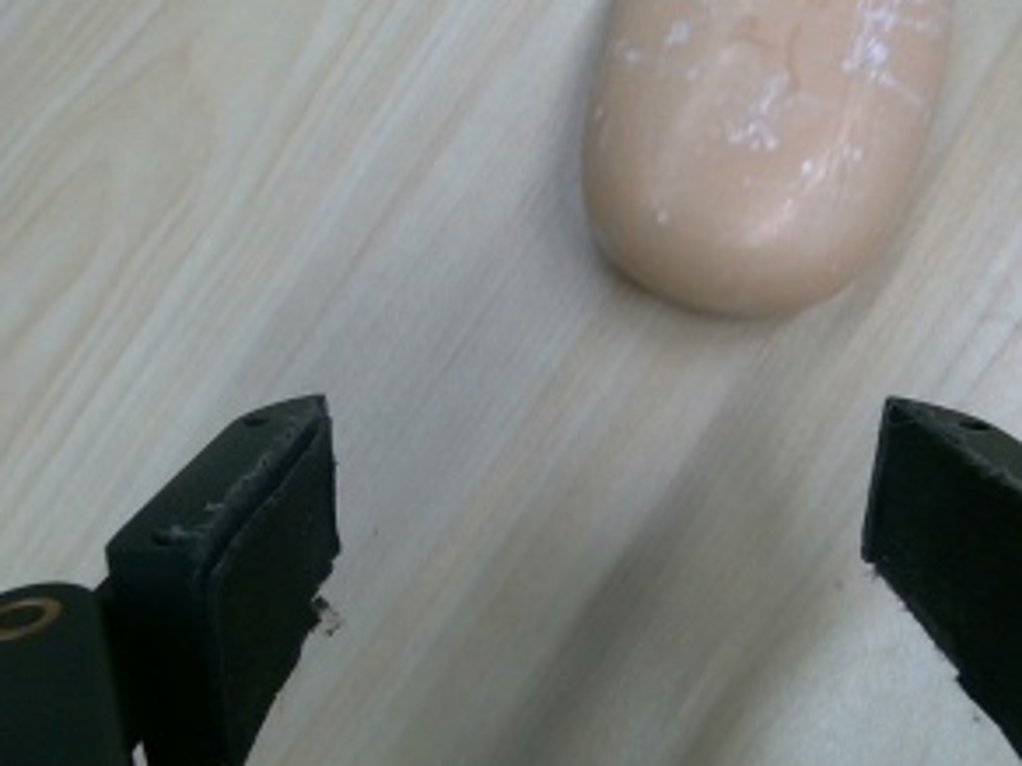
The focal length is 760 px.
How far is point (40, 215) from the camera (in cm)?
16.3
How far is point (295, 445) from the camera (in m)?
0.082
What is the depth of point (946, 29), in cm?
12.7
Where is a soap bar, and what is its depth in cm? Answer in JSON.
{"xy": [768, 71], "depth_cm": 12.2}
